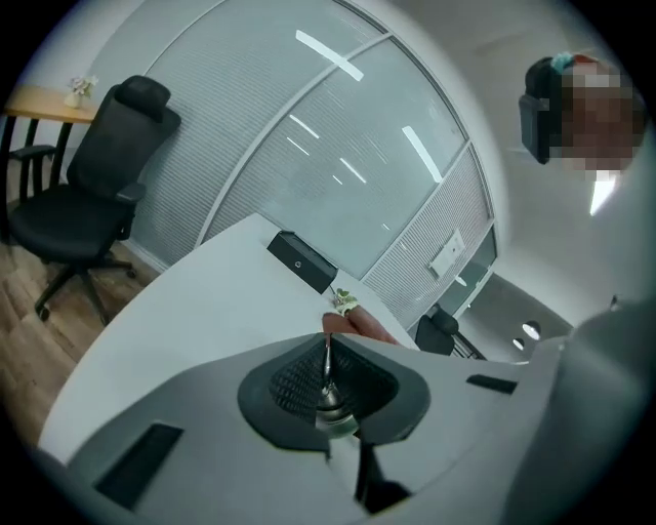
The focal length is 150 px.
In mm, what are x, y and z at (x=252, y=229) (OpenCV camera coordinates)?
(-289, -115, 567)

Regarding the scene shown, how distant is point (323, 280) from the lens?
1.604 ft

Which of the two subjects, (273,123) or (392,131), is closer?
(273,123)

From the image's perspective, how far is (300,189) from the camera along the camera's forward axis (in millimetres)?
828

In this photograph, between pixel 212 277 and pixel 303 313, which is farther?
pixel 303 313

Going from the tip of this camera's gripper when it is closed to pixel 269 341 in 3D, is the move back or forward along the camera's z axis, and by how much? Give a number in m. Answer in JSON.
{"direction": "forward", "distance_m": 0.114}

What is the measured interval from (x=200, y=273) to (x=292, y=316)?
0.655 ft

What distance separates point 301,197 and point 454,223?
4.594 feet

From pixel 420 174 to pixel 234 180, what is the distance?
1219mm

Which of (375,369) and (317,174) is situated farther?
(317,174)

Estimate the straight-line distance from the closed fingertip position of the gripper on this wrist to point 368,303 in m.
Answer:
0.743

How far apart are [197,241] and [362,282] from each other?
1173mm

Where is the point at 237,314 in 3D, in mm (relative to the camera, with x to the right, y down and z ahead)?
(-146, 92, 225)

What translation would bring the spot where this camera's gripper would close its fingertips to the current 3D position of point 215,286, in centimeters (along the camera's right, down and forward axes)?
(-20.1, -0.4, 12.4)

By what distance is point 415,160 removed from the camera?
2.919 feet

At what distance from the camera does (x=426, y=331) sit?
919mm

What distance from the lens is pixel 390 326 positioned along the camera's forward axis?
2.249 ft

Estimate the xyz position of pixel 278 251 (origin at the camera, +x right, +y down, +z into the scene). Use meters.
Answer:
(-0.159, -0.022, 0.497)

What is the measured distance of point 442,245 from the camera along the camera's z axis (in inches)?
49.97

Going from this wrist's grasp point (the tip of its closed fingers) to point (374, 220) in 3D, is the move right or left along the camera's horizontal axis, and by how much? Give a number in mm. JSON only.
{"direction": "right", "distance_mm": 318}

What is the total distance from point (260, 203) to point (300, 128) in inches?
18.63

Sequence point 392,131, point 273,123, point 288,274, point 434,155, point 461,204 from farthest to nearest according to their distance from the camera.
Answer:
point 461,204, point 434,155, point 392,131, point 273,123, point 288,274

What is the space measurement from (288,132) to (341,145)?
30.5 centimetres

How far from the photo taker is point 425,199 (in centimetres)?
103.1

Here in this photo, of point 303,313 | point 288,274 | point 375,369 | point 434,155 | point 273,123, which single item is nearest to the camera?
point 375,369

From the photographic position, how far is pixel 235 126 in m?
0.601

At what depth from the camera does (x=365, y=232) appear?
102.8 centimetres
